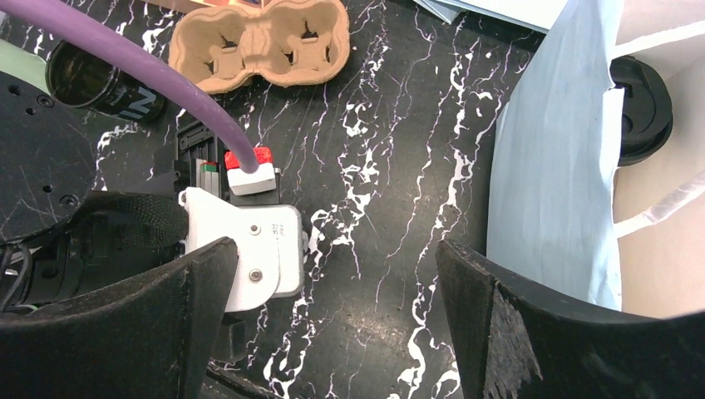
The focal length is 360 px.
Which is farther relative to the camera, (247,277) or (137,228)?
(137,228)

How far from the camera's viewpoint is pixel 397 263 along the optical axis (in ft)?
1.309

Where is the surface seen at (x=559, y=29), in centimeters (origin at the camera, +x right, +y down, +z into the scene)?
(11.7, -9.9, 20.3)

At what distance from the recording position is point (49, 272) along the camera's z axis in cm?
15.9

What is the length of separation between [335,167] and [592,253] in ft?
1.031

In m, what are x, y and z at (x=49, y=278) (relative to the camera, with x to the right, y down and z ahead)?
(-0.135, 0.034, 0.158)

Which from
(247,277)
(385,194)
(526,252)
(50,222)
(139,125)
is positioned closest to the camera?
(50,222)

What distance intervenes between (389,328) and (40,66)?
58.9 centimetres

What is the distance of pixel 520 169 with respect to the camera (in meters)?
0.253

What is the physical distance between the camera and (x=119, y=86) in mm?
386

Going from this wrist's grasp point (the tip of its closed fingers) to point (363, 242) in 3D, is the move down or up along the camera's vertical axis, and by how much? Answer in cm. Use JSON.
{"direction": "down", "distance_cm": 2.7}

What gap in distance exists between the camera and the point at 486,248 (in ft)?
1.194

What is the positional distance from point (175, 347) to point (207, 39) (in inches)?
17.57

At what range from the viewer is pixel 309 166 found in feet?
1.409

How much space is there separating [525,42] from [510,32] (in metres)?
0.021

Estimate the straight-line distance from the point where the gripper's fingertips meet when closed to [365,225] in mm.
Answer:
262

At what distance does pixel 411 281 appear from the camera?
1.294ft

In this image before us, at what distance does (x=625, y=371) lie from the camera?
54 millimetres

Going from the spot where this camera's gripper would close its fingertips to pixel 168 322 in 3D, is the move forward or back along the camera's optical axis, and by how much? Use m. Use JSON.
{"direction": "back", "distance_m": 0.054}

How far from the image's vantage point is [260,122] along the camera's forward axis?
0.447m

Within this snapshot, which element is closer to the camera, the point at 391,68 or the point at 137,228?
the point at 137,228

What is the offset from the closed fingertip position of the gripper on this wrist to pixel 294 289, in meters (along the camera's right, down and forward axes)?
(-0.018, 0.021, 0.011)

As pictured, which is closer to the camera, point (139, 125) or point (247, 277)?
point (247, 277)

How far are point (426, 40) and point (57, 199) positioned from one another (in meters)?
0.405

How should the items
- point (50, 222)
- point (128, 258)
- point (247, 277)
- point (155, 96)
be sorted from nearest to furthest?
1. point (50, 222)
2. point (247, 277)
3. point (128, 258)
4. point (155, 96)

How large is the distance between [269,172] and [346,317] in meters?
0.293

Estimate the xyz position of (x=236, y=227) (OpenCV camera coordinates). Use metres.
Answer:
(-0.051, 0.010, 0.156)
